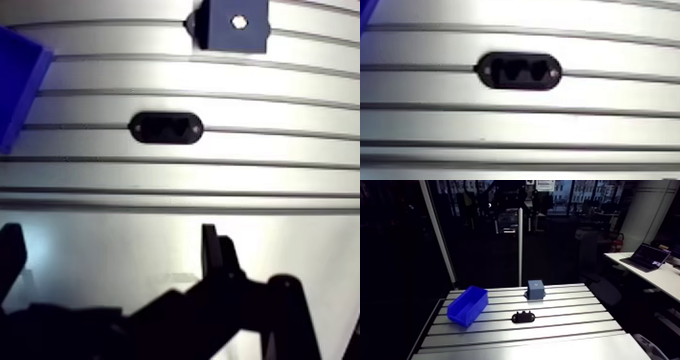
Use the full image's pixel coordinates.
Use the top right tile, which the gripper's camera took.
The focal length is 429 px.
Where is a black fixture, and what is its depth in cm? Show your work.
Pixel: (520, 71)
Opposite edges: (473, 69), (562, 73)
Apparent size = sqrt((562 - 473)^2 + (73 - 69)^2) = 89 px
Actual size ≈ 11.0 cm
Depth = focal length * actual size / apparent size = 429 * 11.0 / 89 = 53.0 cm
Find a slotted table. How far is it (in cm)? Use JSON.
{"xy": [490, 169], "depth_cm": 55.6}
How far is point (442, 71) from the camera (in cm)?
52.0
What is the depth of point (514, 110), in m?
0.545
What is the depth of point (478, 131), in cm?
54.9
